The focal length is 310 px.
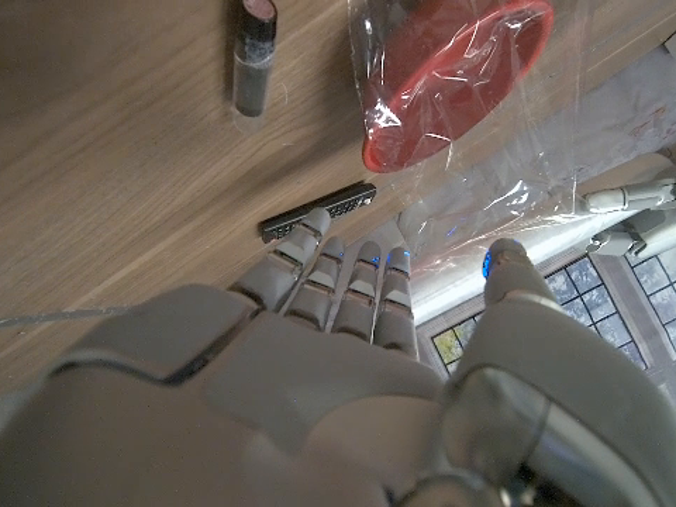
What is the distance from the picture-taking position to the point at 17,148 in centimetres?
17.5

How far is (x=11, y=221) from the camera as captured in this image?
0.215m

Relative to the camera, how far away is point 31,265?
260mm

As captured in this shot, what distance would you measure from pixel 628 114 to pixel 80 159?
983mm

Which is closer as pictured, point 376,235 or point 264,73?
point 264,73

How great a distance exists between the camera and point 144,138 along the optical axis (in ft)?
0.677

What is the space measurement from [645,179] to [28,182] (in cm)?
44.5

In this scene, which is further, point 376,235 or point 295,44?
point 376,235

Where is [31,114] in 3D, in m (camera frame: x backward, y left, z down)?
(-0.165, 0.141, -0.059)

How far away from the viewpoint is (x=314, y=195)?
0.410 metres

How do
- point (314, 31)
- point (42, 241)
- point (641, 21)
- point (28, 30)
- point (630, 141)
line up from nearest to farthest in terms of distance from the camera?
1. point (28, 30)
2. point (314, 31)
3. point (42, 241)
4. point (641, 21)
5. point (630, 141)

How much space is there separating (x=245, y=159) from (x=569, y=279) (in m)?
0.727

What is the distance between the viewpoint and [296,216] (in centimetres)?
41.0

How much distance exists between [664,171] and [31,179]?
18.29 inches

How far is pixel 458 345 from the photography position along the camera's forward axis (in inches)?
28.19

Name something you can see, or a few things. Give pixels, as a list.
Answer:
- wrapped plate (457,85)

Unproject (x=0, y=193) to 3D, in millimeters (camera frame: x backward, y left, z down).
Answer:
(-193, 183, -30)

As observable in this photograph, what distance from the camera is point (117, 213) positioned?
255 millimetres
